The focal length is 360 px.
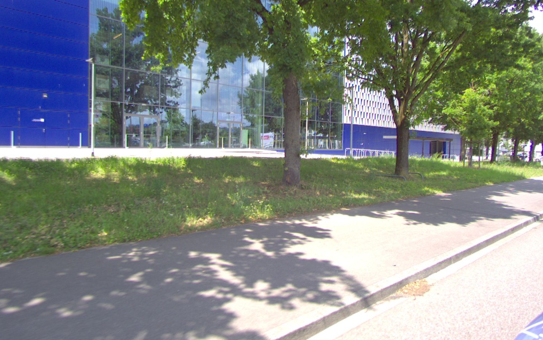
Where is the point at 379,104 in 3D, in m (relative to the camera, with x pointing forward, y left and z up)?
(48.14, -14.28, 8.34)

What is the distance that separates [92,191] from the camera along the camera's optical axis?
289 inches

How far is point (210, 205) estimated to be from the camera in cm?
763

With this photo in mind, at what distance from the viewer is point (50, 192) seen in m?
7.45

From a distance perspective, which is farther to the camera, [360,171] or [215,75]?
[360,171]

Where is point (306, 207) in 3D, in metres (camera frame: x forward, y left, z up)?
(8.10, -0.76, -0.80)

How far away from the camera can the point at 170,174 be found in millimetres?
11180

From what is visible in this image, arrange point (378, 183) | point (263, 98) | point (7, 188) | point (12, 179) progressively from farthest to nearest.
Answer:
point (263, 98), point (378, 183), point (12, 179), point (7, 188)

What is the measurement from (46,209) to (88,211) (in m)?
0.75

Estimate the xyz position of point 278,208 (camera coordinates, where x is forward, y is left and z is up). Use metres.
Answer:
(7.95, -0.14, -0.80)

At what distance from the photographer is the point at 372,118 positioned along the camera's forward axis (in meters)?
47.0

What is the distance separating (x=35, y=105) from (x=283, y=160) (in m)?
16.5

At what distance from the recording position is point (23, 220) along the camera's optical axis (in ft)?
17.5

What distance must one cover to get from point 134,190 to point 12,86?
15928mm

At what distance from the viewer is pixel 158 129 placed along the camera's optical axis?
991 inches

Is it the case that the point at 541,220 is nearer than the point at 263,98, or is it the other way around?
the point at 541,220

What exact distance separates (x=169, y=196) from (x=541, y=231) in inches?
306

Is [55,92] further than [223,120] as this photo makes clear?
No

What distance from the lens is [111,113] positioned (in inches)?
1521

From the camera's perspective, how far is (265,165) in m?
15.3

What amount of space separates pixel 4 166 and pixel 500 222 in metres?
11.7

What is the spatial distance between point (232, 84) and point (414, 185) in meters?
19.9

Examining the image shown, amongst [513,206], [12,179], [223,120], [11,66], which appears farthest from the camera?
[223,120]
